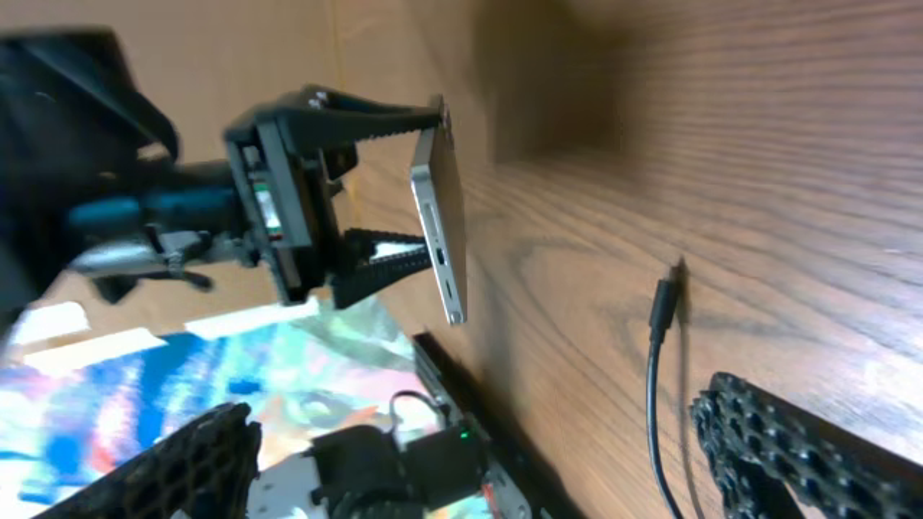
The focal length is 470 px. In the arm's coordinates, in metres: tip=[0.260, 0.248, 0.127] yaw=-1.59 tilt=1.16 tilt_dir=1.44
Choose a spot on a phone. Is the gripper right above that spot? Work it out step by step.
Phone: at (434, 170)
Going straight down, the gripper lands at: (861, 314)
Offset right in the picture: about -0.110 m
Offset up in the picture: about 0.035 m
Picture right, in the arm's axes = (cos(yaw), sin(yaw)) = (cos(-1.59), sin(-1.59)) = (-0.019, -1.000)
Picture up, in the arm's axes = (-sin(yaw), cos(yaw)) = (1.000, -0.019)
Move = offset right * picture right + offset up * picture up = -0.110 * (-0.019, -1.000) + 0.035 * (1.000, -0.019) = (0.037, 0.109) m
Target = tip + move = (0.260, 0.248) + (0.037, 0.109) = (0.297, 0.357) m
Length of the move = sqrt(0.037^2 + 0.109^2) = 0.115 m
Lined up (within 0.02 m)? 0.115 >= 0.02, so no
